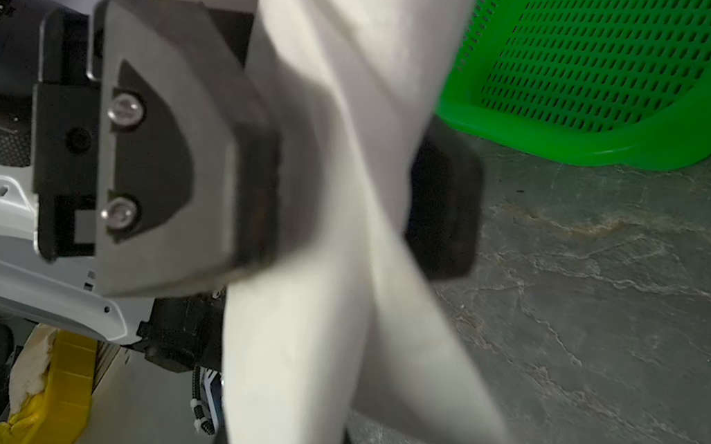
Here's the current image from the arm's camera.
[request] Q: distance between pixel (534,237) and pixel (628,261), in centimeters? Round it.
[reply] 6 cm
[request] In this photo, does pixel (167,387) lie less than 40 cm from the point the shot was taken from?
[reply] Nope
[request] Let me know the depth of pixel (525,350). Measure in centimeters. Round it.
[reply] 35 cm
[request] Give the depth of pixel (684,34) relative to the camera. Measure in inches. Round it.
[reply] 13 in
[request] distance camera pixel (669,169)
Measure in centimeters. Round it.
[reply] 32 cm
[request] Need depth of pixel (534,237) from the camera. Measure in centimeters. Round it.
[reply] 37 cm
